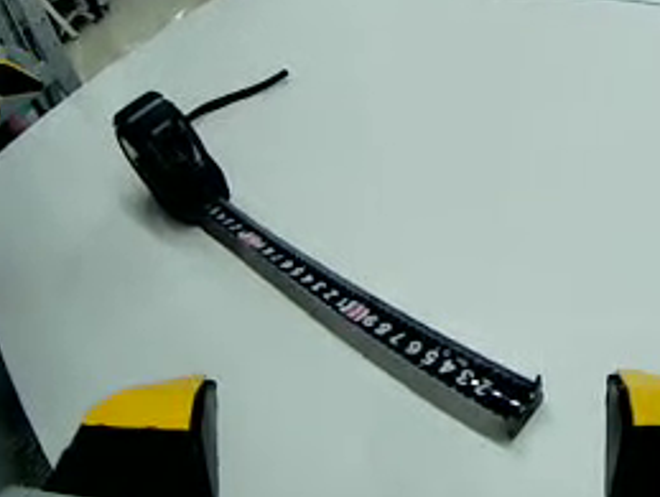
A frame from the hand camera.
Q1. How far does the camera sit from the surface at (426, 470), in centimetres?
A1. ~21.7 centimetres

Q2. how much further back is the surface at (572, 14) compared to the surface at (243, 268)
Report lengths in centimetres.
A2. ~8.1 centimetres

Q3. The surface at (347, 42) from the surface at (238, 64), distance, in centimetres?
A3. ~12.9 centimetres

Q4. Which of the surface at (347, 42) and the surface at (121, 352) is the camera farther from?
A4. the surface at (347, 42)

